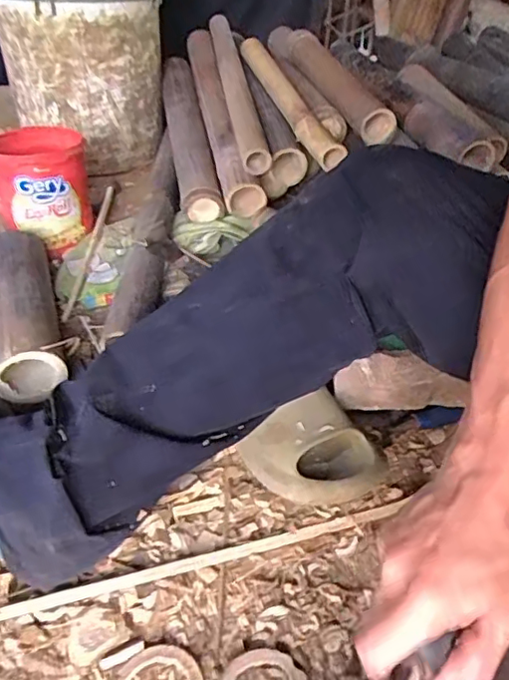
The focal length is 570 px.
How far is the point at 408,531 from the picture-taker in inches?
13.33

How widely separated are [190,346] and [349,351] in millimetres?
135

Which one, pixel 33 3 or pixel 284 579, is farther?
pixel 33 3

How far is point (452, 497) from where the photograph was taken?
333 millimetres

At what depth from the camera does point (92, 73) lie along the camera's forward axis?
3.036 feet

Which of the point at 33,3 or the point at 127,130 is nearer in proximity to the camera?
the point at 33,3

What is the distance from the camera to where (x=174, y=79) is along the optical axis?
1014mm

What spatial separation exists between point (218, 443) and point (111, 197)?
0.61 meters

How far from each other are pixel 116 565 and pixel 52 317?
293mm

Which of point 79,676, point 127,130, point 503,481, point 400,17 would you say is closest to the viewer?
point 503,481

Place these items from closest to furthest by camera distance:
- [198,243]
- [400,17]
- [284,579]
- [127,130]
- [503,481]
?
[503,481], [284,579], [198,243], [127,130], [400,17]

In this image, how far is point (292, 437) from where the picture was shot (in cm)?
52.8

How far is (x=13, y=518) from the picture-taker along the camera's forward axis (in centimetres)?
44.7

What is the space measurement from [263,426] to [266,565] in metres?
0.12

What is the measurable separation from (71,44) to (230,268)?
595 mm

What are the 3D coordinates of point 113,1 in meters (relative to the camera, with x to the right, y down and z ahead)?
(-0.217, -0.519, 0.873)

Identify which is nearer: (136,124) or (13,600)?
(13,600)

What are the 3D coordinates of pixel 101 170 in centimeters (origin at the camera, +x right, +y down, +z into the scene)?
(-27.4, -30.2, 102.7)

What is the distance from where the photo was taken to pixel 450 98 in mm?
983

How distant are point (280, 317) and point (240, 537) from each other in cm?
19.8

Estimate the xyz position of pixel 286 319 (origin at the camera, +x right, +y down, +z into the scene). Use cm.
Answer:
(2.7, -1.7, 48.0)

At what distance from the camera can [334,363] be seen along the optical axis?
0.49 meters

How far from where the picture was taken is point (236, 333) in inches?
19.19
